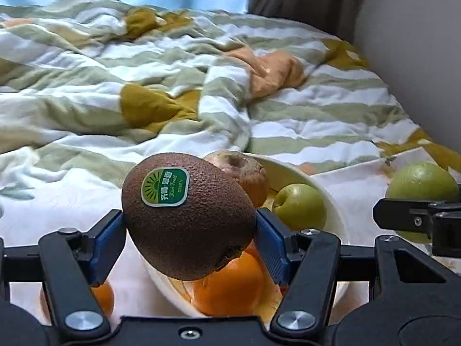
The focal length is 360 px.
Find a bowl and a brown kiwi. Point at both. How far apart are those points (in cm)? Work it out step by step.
Bowl: at (282, 173), depth ≈ 37.6 cm
Brown kiwi: at (204, 228), depth ≈ 12.4 cm
Gap in the image plane ≈ 9.4 cm
Depth gap = 37.6 − 12.4 = 25.2 cm
Distance = √(gap in the image plane² + depth gap²) = √(9.4² + 25.2²) = 26.9 cm
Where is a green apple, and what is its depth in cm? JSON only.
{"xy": [298, 204], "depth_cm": 31.2}
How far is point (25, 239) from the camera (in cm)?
30.9
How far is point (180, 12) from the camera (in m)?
1.199
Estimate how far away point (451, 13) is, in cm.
80.7
